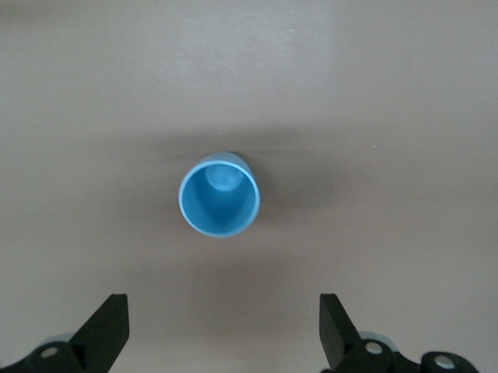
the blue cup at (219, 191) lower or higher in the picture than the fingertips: higher
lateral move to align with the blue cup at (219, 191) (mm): left by 23
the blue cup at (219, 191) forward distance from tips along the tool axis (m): 0.259
